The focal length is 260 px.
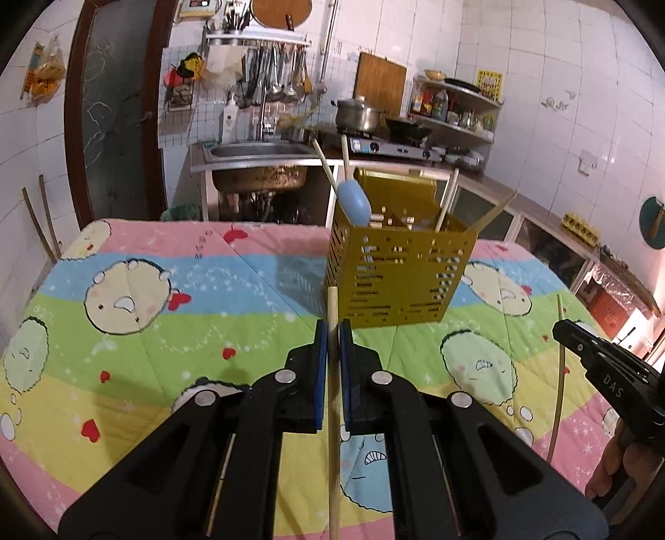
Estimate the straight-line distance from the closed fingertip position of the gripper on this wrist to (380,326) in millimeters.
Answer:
182

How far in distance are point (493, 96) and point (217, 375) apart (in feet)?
7.970

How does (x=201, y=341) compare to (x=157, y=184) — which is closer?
(x=201, y=341)

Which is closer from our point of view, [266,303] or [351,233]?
[351,233]

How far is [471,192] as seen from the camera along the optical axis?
142.2 cm

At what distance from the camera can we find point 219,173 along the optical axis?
0.952m

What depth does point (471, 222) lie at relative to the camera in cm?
148.8

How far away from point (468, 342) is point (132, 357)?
15.45 inches

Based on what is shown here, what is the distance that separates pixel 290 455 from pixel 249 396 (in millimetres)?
153

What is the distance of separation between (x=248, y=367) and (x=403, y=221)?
246 mm

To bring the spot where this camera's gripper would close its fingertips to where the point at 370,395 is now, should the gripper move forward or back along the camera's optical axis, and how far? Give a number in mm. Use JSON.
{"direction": "back", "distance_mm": 60}

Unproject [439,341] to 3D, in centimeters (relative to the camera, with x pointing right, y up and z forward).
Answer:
(13.0, -9.3, 28.5)

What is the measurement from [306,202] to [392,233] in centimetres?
117.1

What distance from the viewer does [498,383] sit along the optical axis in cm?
23.5

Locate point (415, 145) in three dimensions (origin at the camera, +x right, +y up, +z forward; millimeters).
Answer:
(509, 737, 1409)

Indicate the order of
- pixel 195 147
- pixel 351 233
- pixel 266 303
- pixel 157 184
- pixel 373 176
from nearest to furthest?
1. pixel 351 233
2. pixel 373 176
3. pixel 266 303
4. pixel 195 147
5. pixel 157 184

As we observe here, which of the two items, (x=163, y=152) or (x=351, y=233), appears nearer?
(x=351, y=233)

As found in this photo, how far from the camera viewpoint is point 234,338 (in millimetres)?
249

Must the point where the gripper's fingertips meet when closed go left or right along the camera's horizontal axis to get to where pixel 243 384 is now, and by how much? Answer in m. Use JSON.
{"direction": "left", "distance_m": 0.082}

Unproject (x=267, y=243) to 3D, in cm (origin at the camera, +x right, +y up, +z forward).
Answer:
(-10.2, 3.3, 39.5)

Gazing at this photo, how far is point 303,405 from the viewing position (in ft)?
0.217

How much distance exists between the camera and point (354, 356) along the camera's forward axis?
0.290 feet

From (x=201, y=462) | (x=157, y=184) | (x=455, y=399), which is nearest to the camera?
(x=201, y=462)

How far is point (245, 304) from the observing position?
11.36 inches

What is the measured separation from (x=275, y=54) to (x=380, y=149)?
813mm

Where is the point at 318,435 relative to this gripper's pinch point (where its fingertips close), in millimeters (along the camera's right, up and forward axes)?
(-12, -110, 51)

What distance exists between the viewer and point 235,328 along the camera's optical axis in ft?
0.848
